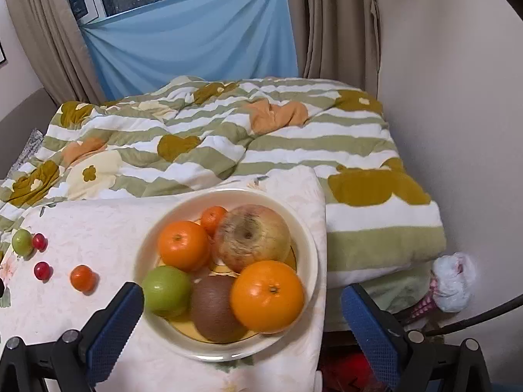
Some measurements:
Any idea how wide the round orange fruit at (x=267, y=297) is? Answer: ~5.5 centimeters
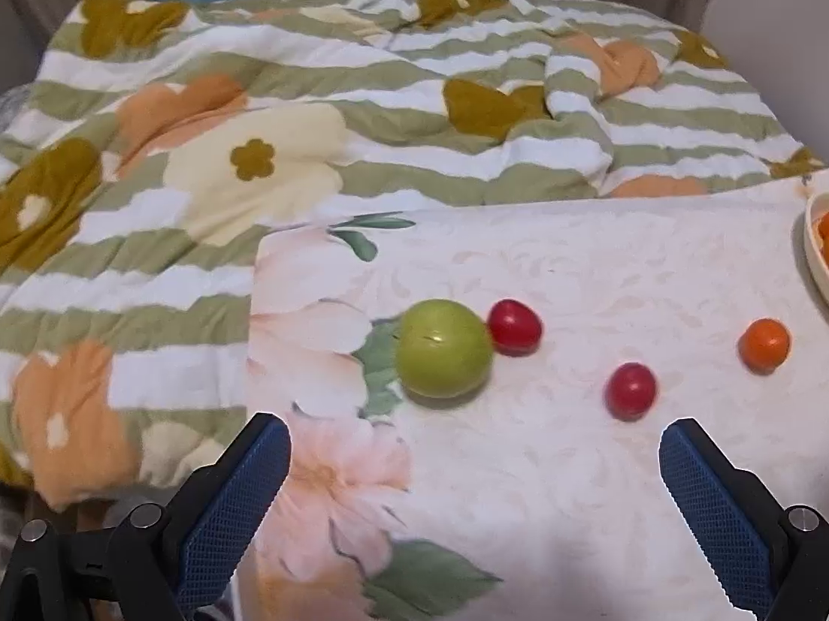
Any idea how wide the green apple at (x=444, y=343) is? Answer: ~5.1 centimeters
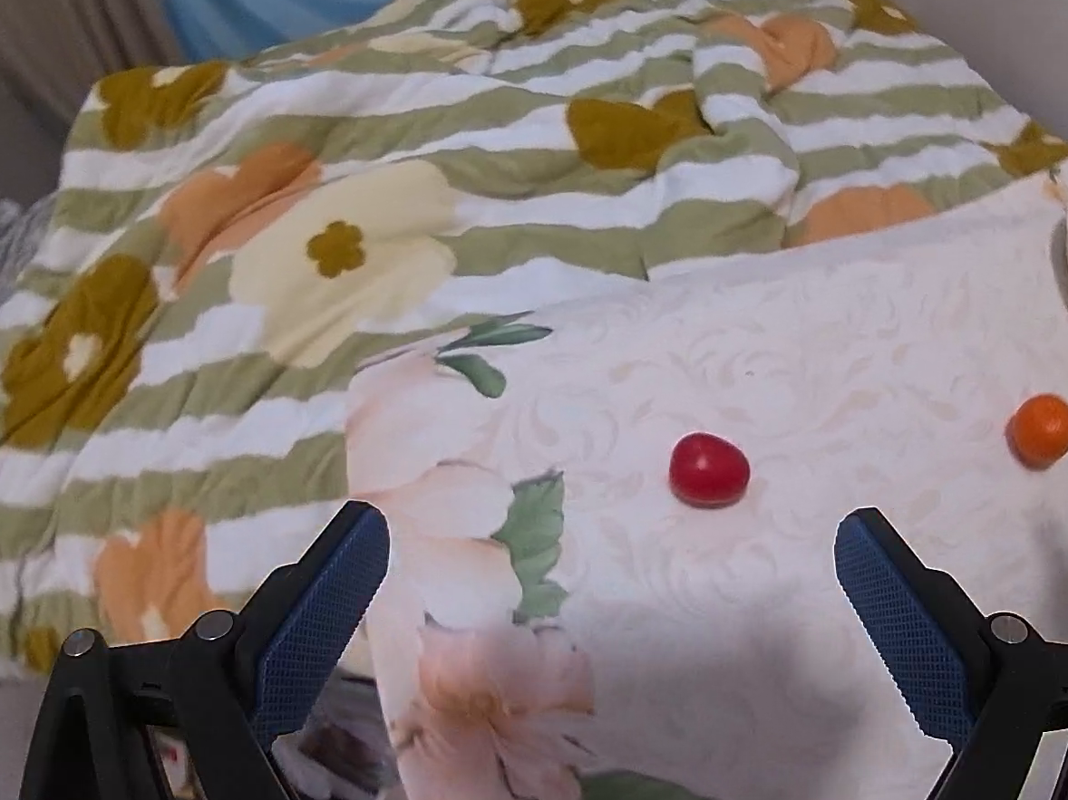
Any idea how wide the small red oval fruit at (x=706, y=467) is? Answer: ~3.5 centimeters
